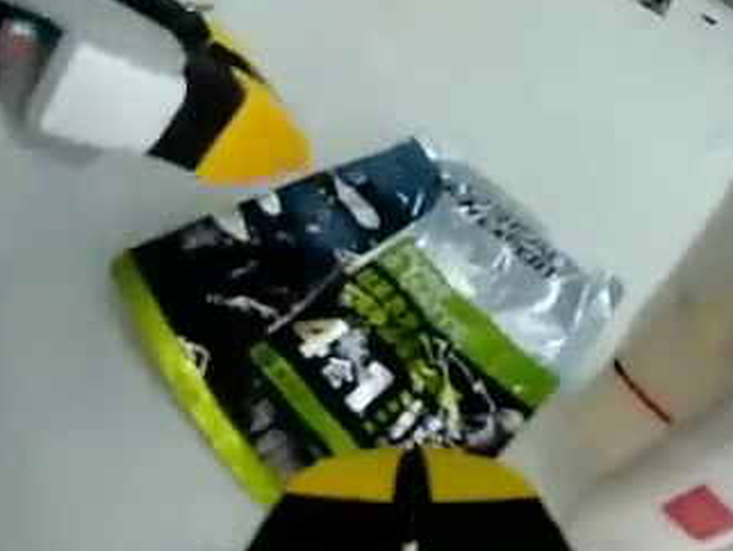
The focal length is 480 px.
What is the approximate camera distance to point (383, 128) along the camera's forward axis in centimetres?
23.0

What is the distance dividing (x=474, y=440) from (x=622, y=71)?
397 millimetres

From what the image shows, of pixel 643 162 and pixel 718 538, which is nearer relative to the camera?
pixel 718 538

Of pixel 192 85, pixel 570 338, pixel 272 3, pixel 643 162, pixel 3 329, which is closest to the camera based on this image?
pixel 192 85

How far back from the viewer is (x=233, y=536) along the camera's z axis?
0.345 ft

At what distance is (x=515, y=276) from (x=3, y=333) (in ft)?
0.61

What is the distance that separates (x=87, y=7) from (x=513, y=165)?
20.3 cm

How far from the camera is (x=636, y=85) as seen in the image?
13.98 inches

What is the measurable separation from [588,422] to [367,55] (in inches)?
9.95

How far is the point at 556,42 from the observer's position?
1.257 feet

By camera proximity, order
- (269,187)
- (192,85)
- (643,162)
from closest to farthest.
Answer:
(192,85), (269,187), (643,162)

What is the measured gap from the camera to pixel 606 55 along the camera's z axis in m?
0.39

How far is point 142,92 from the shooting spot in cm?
8.6

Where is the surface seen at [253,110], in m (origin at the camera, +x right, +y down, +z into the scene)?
(-0.031, -0.044, 0.120)

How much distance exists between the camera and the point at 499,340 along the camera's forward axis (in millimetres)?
153

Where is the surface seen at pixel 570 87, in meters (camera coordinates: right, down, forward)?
(0.151, -0.140, 0.313)

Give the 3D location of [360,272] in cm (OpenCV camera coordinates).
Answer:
(-0.2, -0.1, 16.2)

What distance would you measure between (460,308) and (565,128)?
0.568 feet

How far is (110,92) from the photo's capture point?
3.16 inches

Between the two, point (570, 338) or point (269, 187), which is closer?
point (570, 338)

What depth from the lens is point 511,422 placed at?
0.14 metres

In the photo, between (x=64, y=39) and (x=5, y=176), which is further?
(x=5, y=176)

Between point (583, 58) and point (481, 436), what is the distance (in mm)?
378
